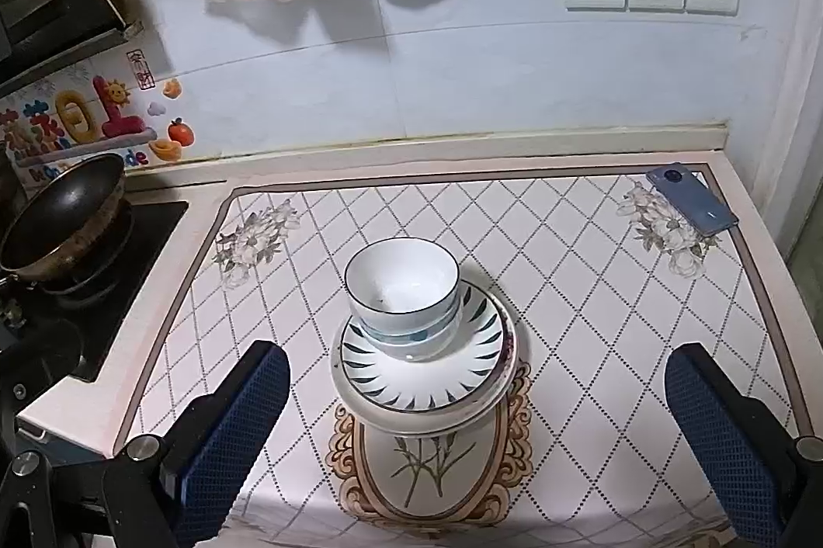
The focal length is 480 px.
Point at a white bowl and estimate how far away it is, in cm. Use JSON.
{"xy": [403, 281], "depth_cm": 50.4}
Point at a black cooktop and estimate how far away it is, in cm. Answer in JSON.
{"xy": [101, 306], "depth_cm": 60.5}
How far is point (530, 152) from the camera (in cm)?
77.3
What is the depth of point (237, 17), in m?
0.620
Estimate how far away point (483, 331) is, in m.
0.510
